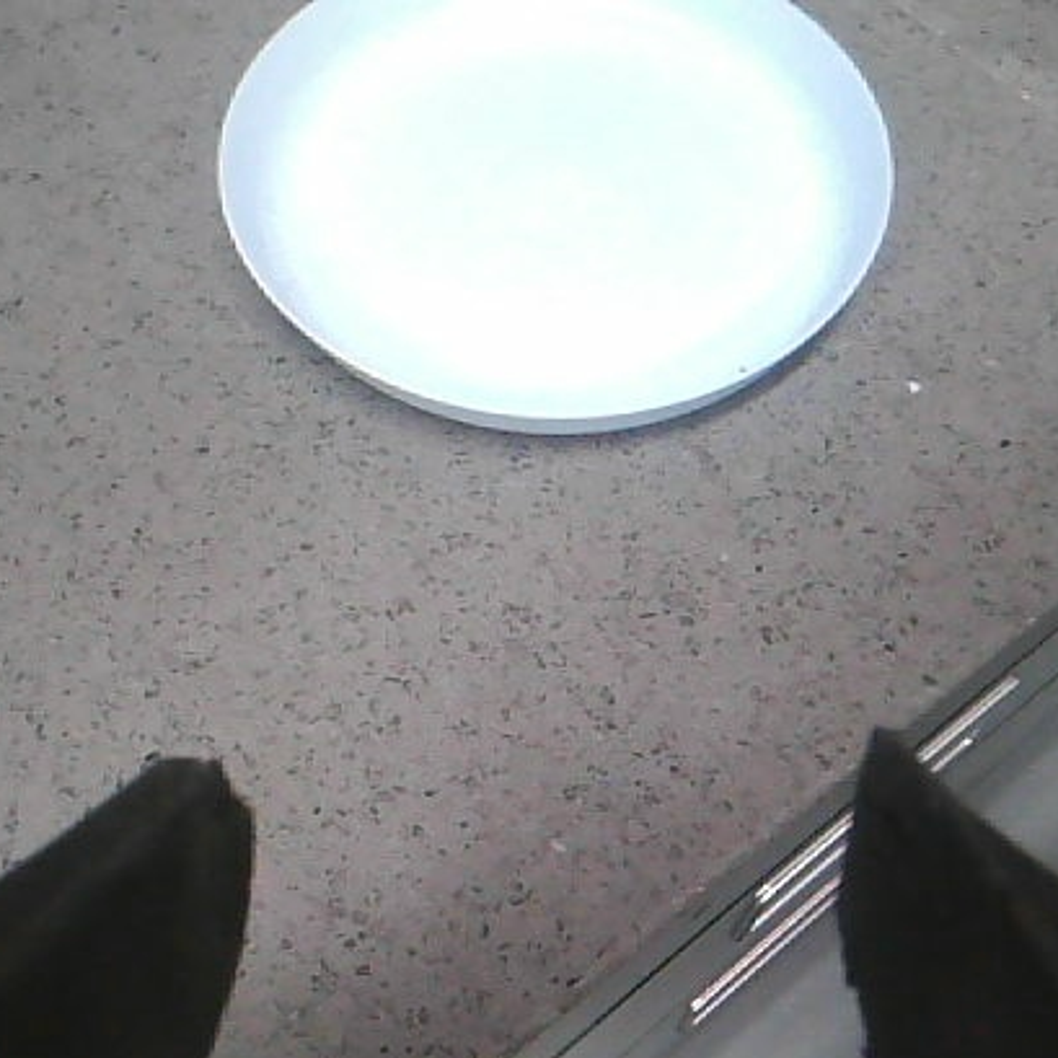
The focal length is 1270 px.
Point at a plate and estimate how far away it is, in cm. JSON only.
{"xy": [554, 218], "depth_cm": 36.2}
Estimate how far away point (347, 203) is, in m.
0.363
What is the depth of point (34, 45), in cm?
39.8
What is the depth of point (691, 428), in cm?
33.1
